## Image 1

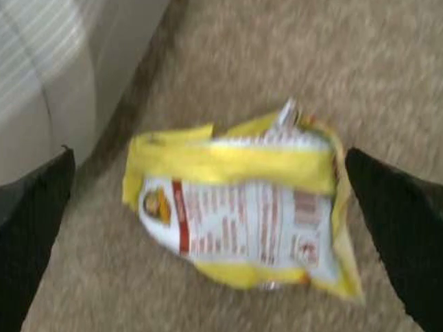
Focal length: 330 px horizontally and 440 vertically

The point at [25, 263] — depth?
The distance between the lens and the point at [25, 263] is 85mm.
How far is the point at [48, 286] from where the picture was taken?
The depth of the point at [48, 286] is 183mm.
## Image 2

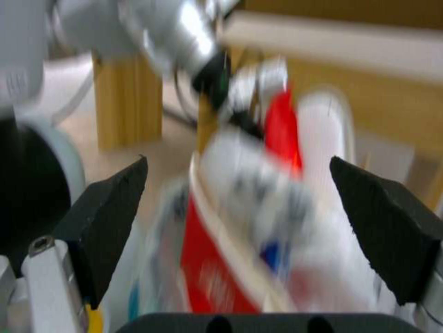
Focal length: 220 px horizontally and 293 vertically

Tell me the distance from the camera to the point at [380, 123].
The point at [380, 123] has a depth from the camera of 418mm.
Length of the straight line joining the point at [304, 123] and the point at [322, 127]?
The point at [322, 127] lies at a distance from the point at [304, 123] of about 20mm.
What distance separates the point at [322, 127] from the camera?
The depth at the point at [322, 127] is 256mm.
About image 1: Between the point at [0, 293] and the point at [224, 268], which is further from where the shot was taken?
Between the point at [224, 268] and the point at [0, 293], the one lying at greater depth is the point at [224, 268].
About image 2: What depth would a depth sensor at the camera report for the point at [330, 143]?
The point at [330, 143] sits 247mm from the camera.
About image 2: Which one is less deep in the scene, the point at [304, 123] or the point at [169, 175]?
From the camera's viewpoint, the closer of the point at [304, 123] and the point at [169, 175] is the point at [304, 123].
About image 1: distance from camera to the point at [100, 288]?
From the look of it, the point at [100, 288] is 178mm from the camera.
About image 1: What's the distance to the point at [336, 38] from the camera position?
The distance between the lens and the point at [336, 38] is 201mm.
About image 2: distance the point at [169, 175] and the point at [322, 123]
The direct distance between the point at [169, 175] and the point at [322, 123] works out to 907mm.
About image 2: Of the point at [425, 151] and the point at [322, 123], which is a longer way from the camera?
Of the point at [425, 151] and the point at [322, 123], the more distant from the viewpoint is the point at [425, 151].
